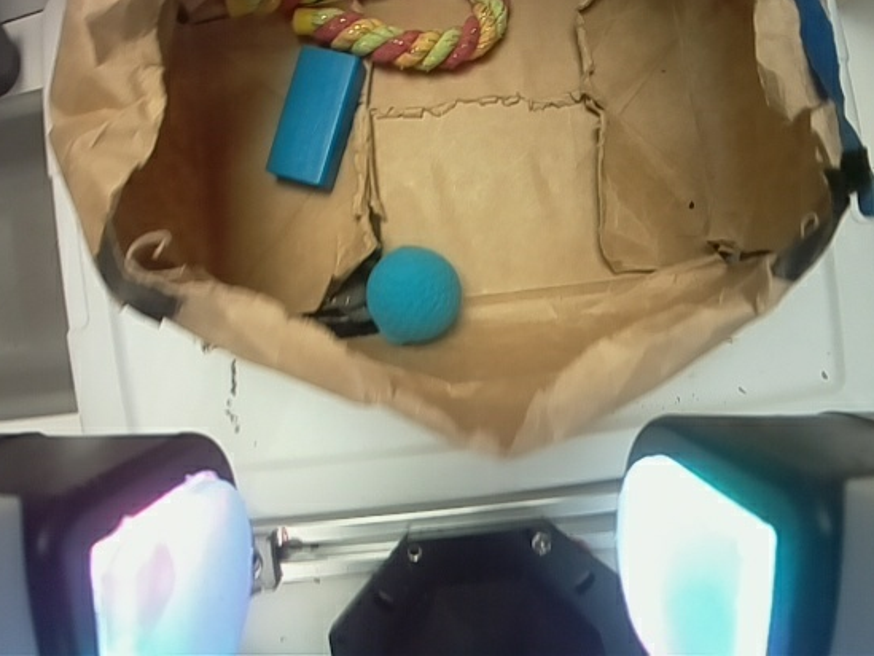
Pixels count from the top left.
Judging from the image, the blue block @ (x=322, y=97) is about 6.3 centimeters long.
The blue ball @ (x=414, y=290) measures 4.0 centimeters across.
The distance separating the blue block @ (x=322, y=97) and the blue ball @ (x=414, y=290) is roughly 10.0 centimeters.
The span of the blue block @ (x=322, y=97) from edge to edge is 3.2 centimeters.
